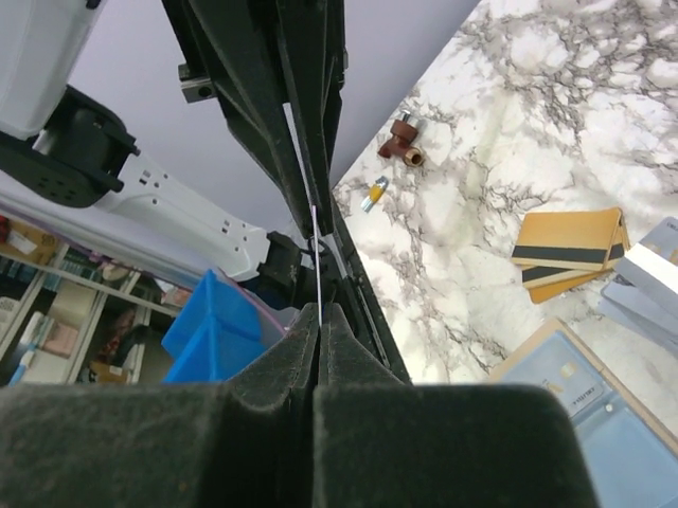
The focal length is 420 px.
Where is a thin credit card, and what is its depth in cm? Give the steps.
Position in the image: (573, 240)
Endpoints: (517, 239), (612, 239)
Size in the image = 612 - 517 = 95 px
Physical size: about 8.3 cm
Depth = focal length * physical size / size in the image = 420 * 8.3 / 95 = 36.7 cm
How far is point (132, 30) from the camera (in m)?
0.62
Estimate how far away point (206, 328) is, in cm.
69.7
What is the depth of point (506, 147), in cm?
47.4
